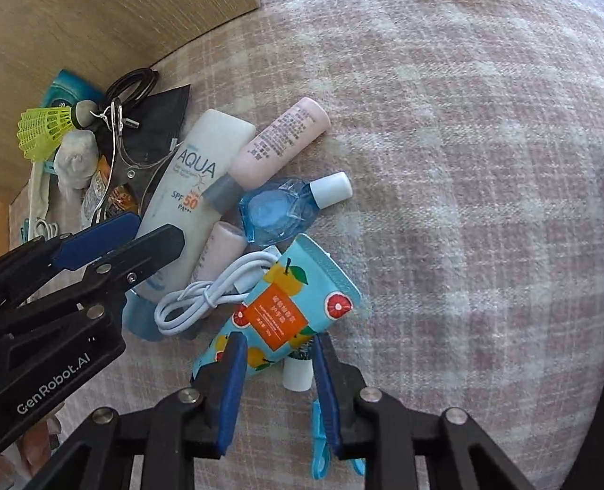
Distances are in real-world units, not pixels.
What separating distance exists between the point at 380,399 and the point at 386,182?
9.6cm

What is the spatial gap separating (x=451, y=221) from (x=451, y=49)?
0.329 feet

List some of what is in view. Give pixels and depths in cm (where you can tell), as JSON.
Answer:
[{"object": "blue bottle", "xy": [283, 210], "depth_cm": 13.5}, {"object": "pink tube", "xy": [278, 139], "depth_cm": 12.8}, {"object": "white cable", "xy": [208, 294]}, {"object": "turquoise fruit-print tube", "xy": [278, 313], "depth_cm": 12.2}]

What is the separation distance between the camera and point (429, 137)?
0.415ft

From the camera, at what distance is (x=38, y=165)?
20.7 cm

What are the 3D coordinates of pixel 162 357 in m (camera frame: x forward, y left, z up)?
(0.179, 0.099, -0.079)

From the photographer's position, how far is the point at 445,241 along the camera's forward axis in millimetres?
123

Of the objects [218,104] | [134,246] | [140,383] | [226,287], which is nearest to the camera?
[134,246]

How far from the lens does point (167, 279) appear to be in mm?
148

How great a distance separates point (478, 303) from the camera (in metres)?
0.117

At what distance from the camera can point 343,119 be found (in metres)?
0.141

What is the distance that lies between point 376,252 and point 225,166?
8.5cm

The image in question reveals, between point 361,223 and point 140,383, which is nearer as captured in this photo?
point 361,223

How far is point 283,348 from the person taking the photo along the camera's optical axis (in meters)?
0.123

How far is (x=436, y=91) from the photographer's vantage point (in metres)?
0.125

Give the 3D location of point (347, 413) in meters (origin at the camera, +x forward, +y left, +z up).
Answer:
(0.068, -0.013, -0.045)

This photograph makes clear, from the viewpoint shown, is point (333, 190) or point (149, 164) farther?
point (149, 164)

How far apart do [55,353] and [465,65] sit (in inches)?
8.50
